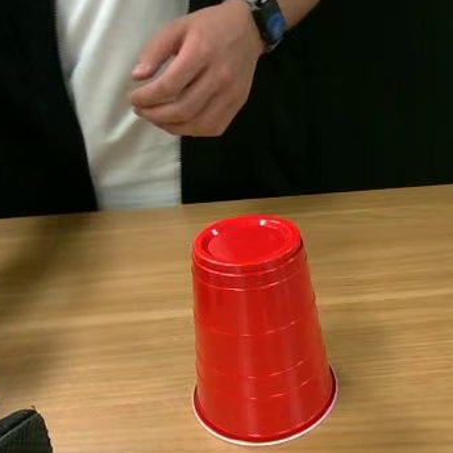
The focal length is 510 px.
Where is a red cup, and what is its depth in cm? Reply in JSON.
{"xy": [266, 387], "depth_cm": 29.0}
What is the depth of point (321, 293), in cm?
44.4
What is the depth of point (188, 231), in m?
0.57
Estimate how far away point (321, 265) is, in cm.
48.6
